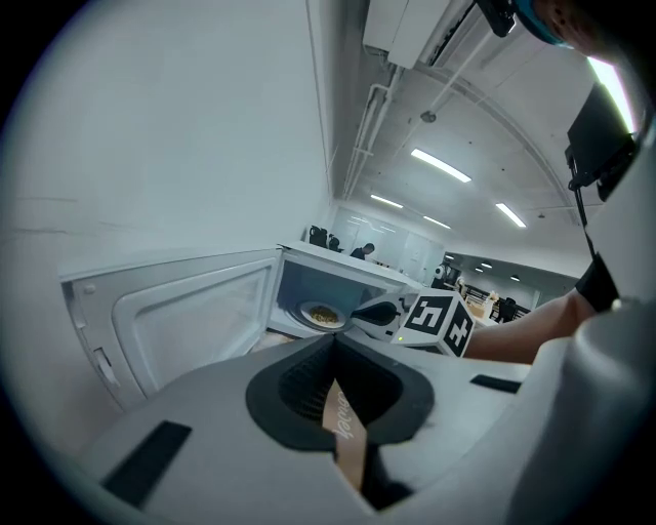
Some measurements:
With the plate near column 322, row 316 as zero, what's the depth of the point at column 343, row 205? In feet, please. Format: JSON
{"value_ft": 15.9}
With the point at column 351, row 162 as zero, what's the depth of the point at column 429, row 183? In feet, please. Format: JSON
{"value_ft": 2.6}
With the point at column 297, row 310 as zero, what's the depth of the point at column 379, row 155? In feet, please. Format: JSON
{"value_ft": 9.9}
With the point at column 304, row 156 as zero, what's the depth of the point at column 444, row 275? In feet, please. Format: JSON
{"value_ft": 8.9}
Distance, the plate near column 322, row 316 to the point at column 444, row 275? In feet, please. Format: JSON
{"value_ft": 15.9}
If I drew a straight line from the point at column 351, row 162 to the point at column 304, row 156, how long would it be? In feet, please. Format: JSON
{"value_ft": 7.0}
